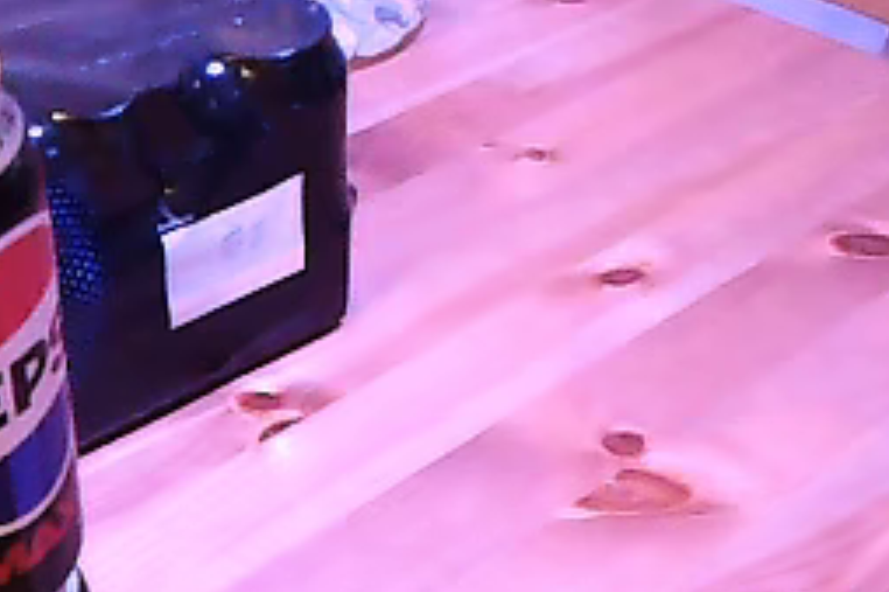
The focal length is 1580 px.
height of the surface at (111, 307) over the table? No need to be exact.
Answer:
roughly 55 millimetres
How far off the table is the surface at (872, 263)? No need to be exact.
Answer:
roughly 0 millimetres
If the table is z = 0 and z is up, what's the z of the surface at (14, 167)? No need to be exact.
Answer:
roughly 215 millimetres
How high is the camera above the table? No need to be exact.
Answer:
roughly 353 millimetres
